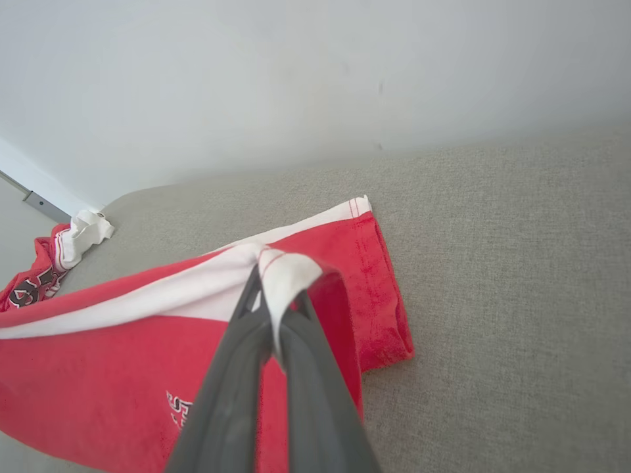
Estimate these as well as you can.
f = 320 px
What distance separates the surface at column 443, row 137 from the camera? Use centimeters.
About 43.5 cm.
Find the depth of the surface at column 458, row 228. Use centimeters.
About 27.2 cm.
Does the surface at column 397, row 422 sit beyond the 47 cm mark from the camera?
No.
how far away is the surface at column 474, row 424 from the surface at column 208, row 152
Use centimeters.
About 58.9 cm.
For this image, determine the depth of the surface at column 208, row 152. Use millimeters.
About 610 mm.
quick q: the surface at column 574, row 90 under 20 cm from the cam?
No.
